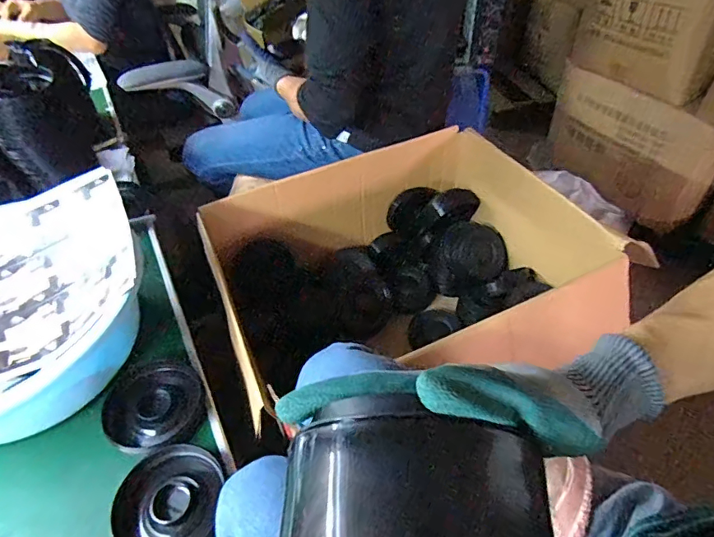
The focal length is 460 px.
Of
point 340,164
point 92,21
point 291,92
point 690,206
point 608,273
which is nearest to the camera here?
point 608,273

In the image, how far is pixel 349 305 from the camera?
1097 millimetres

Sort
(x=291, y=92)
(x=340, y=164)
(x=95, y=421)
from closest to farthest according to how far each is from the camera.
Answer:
(x=95, y=421) → (x=291, y=92) → (x=340, y=164)

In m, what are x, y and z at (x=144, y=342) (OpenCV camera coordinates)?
(-0.302, 0.105, 0.660)

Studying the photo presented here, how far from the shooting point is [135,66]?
4.760ft

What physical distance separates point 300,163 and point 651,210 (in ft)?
4.409

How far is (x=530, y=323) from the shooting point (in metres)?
0.688

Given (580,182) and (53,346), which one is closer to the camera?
(53,346)

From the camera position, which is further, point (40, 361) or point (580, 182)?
point (580, 182)

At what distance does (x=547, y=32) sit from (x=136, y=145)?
194.7 cm

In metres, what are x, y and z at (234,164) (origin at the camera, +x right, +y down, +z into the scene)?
(-0.297, -0.251, 1.121)

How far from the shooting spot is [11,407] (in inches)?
22.47

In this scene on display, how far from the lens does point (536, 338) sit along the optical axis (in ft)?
2.268

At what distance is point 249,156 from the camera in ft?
3.630

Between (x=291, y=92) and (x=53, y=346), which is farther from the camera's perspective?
(x=291, y=92)

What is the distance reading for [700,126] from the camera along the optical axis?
1.408 metres

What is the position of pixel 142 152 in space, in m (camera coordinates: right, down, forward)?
(-0.724, -0.390, 1.569)

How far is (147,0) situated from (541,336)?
1.517 m

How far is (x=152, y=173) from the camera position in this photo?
1.573 meters

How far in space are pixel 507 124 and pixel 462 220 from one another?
1.318m

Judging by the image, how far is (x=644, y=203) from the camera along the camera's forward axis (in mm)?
1698

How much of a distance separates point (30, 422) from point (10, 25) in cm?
127.9

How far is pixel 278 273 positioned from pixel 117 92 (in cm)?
93.5
